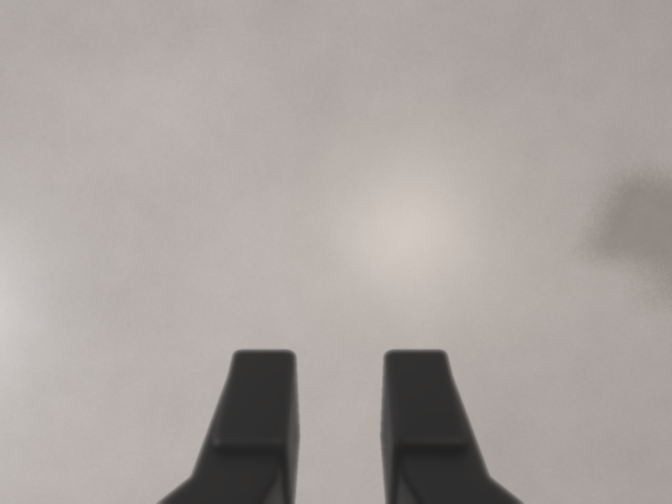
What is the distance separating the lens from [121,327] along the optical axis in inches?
7.34

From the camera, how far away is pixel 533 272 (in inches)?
7.47

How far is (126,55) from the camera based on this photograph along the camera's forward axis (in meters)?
0.18

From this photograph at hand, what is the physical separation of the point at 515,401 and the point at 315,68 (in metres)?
0.12

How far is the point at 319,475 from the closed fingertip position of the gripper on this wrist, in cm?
10.5

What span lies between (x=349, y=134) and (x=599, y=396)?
0.11 m

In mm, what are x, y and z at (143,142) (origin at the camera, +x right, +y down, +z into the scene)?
(-56, -32, 181)

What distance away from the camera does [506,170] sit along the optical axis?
0.19m

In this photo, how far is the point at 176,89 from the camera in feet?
0.59

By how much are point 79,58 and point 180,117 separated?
3.3 centimetres

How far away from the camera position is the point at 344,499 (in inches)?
7.68

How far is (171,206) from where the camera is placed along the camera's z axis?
18.3 centimetres

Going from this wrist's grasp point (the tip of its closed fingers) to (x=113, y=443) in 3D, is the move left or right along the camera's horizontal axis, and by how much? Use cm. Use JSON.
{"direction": "left", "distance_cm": 6.9}

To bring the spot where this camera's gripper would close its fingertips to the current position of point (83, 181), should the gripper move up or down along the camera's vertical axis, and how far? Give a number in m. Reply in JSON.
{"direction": "up", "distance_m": 0.044}

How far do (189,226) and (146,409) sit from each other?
0.06 metres

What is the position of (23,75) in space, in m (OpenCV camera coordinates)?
(-0.090, -0.051, 0.178)

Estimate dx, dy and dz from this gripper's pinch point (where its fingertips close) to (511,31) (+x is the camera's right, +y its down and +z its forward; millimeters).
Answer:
(51, -88, 82)

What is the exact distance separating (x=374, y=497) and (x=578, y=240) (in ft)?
0.34

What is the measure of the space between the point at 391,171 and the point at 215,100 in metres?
0.06

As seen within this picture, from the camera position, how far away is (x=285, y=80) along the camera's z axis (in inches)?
7.12

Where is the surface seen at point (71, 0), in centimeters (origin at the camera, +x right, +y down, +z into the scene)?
(-7.5, -7.2, 17.6)

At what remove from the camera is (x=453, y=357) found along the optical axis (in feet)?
0.63
